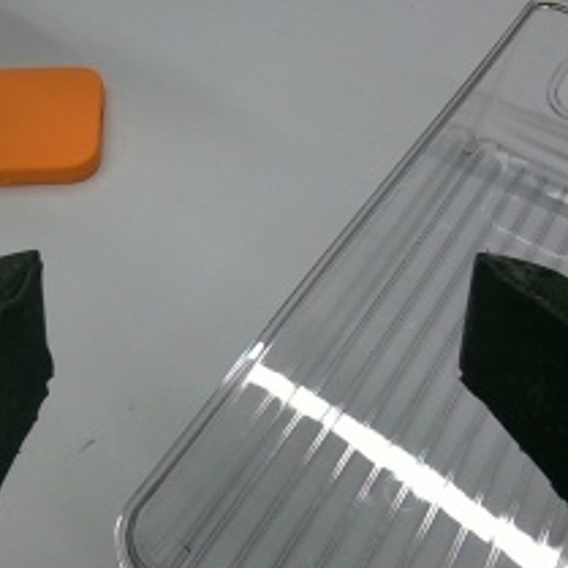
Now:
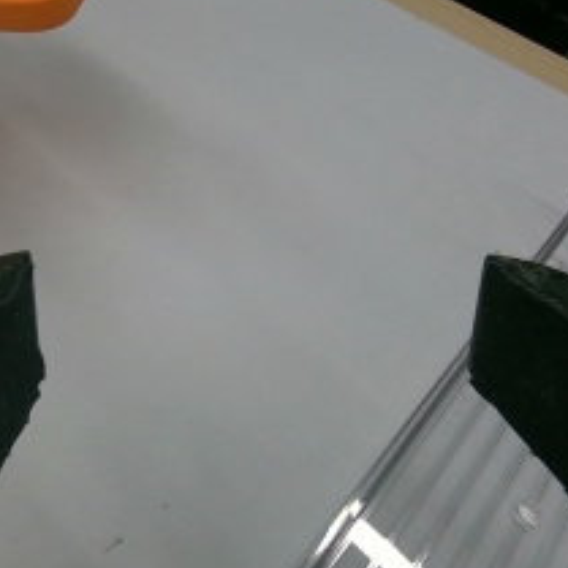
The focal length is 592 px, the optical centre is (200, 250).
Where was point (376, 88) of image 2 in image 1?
[304, 14]
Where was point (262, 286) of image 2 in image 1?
[205, 210]
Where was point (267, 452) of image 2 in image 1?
[219, 349]
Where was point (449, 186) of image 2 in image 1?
[379, 92]
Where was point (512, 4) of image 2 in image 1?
out of view
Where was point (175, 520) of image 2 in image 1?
[140, 416]
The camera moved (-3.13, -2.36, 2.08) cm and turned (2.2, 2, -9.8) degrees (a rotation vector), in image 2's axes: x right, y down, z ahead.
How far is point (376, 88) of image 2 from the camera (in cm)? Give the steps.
Same point in image 1: (304, 14)
Lens distortion: small
Corrected for the turn = (304, 14) rotated by (-2.2, -2, 9.8) degrees = (317, 60)
Shift in x = 317 - 376 = -59 px
Pixels from centre = 317 - 200 = 117 px
Depth = (focal length × move right - pixels from centre × move ahead) / shift = (592 × (-3.13) - 117 × 2.08) / (-59) = (-1852.96 - 243.36) / (-59) = -2096.32 / (-59) = 35.5 cm
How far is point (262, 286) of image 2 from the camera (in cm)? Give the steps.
Same point in image 1: (205, 210)
Lens distortion: small
Corrected for the turn = (205, 210) rotated by (-2.2, -2, 9.8) degrees = (189, 232)
Shift in x = 189 - 262 = -73 px
Pixels from centre = 189 - 200 = -11 px
Depth = (focal length × move right - pixels from centre × move ahead) / shift = (592 × (-3.13) - (-11) × 2.08) / (-73) = (-1852.96 - (-22.88)) / (-73) = -1830.08 / (-73) = 25.1 cm
